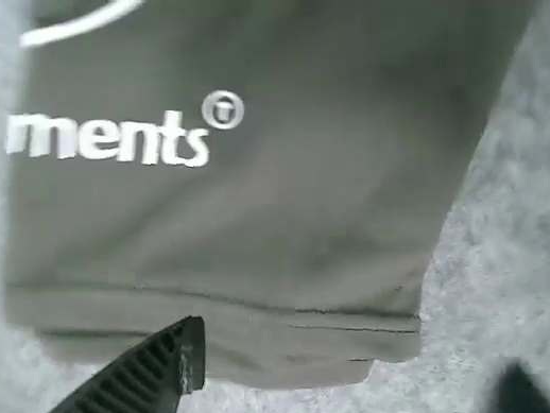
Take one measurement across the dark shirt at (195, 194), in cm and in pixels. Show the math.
True size ≈ 17.8 cm
Endpoints: (7, 194), (457, 194)
Size in the image = 457 − 7 = 450 px
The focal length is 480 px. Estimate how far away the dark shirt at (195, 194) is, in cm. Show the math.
Depth = focal length × true size / size in the image = 480 × 17.8 / 450 = 19.0 cm
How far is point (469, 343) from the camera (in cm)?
20.6
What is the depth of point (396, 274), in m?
0.20
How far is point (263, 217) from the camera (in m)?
0.19
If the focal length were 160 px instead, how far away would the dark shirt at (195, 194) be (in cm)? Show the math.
Depth = focal length × true size / size in the image = 160 × 17.8 / 450 = 6.3 cm
